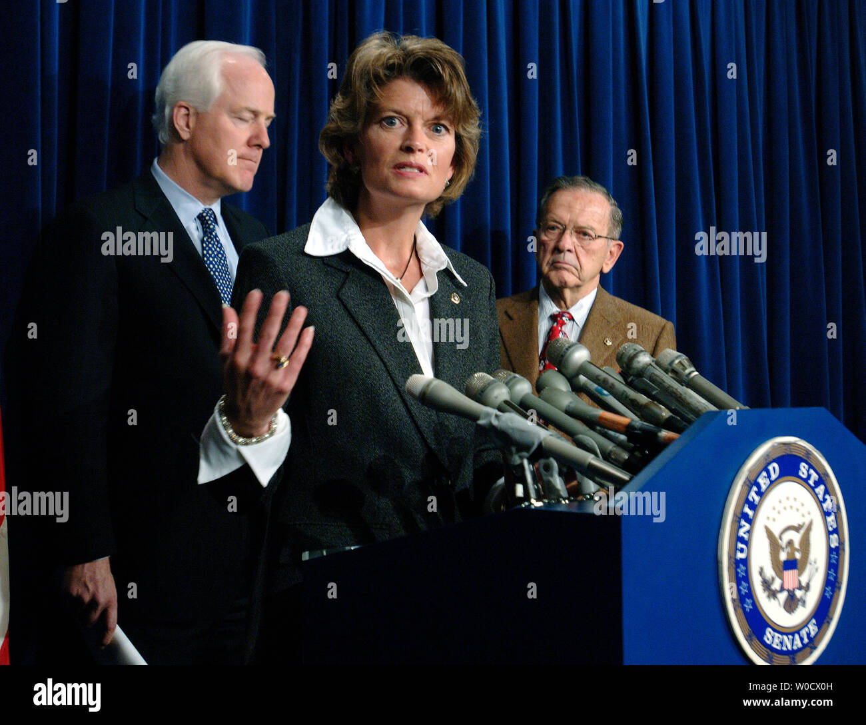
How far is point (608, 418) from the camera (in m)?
1.066
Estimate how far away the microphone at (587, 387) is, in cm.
117.7
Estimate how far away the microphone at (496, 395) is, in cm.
107.0
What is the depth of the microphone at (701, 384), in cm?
115.4
